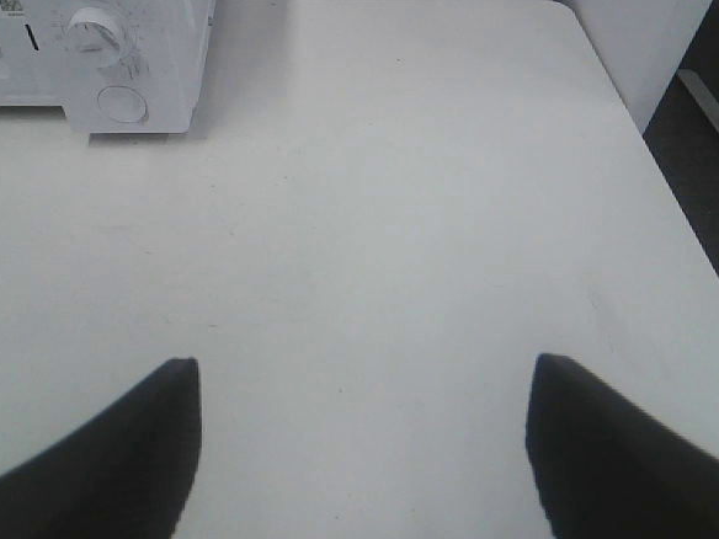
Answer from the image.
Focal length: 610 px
Query: Tell me how far into the scene pixel (712,516) sits, measured from the camera.
Result: 68 mm
Query: Which one is more distant from the lens: pixel (498,198) or pixel (392,484)?
Result: pixel (498,198)
Query: Give me the depth of pixel (544,74).
Result: 607 mm
